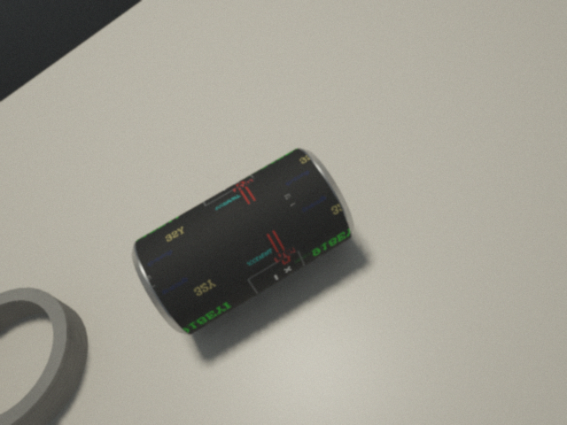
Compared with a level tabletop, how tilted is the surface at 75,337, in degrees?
90°
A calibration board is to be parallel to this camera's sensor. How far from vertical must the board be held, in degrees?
54°
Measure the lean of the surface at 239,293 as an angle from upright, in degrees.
4°
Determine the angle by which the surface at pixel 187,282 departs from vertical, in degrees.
48°
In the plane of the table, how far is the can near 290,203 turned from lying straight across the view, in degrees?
28°
